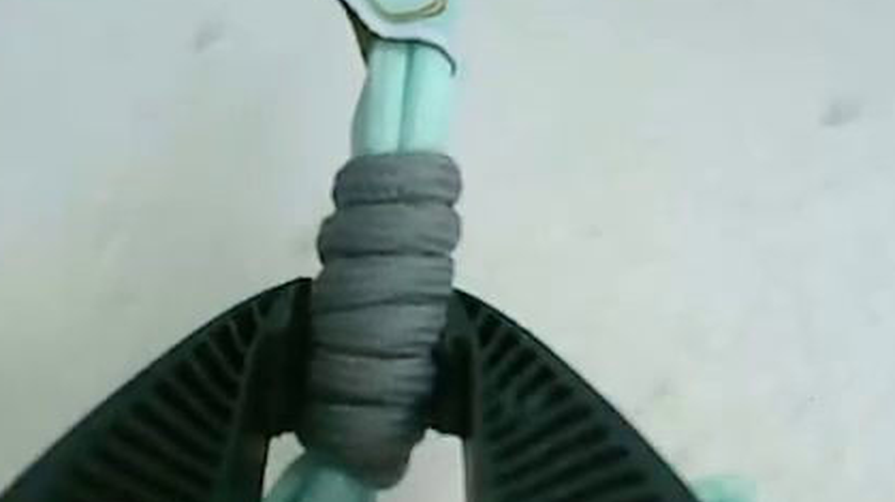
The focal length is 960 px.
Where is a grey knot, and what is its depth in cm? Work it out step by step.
Location: (391, 231)
Opposite edges: (358, 476), (399, 152)
Span in the image = √((399 − 358)² + (476 − 152)²) = 327 px
Actual span ≈ 4.4 cm
Depth = focal length × actual span / span in the image = 960 × 4.4 / 327 = 12.9 cm
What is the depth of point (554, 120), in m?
0.40
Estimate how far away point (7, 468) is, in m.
0.34
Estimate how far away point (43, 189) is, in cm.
40.2
